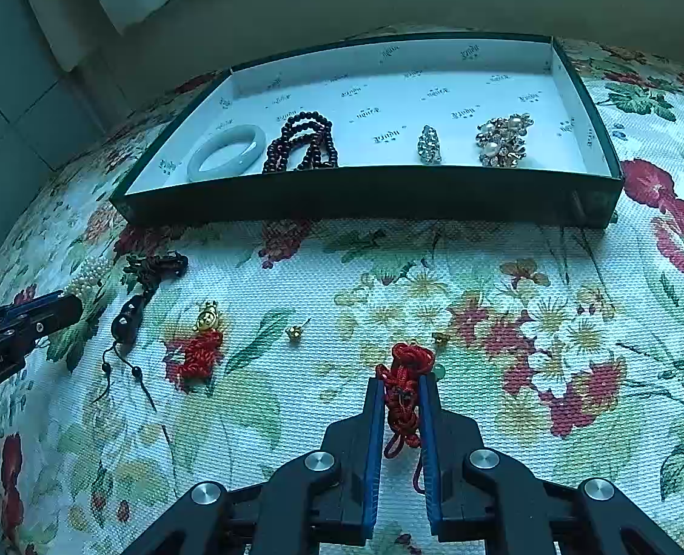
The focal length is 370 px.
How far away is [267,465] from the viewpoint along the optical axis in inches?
5.39

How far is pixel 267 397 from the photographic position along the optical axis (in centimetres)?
15.5

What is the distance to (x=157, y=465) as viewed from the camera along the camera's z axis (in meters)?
0.148

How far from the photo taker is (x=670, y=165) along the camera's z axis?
6.63 inches

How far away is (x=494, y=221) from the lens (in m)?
0.177

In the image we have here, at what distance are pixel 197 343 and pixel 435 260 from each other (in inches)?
4.81

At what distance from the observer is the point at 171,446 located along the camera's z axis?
0.501 feet

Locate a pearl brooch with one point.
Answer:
(504, 140)

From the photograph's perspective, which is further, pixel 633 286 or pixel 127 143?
pixel 127 143

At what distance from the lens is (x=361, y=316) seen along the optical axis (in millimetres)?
166

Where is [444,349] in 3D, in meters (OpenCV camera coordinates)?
(0.041, 0.030, 0.146)

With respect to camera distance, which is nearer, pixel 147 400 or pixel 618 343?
pixel 618 343

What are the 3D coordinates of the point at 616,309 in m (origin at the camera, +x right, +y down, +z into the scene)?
(0.120, 0.013, 0.131)

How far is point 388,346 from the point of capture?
0.154 m

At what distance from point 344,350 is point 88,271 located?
0.207m

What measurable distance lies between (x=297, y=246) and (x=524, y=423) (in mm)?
144

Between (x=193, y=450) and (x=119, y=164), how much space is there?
0.378m

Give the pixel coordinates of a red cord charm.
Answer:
(407,385)

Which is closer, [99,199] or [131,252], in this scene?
[131,252]
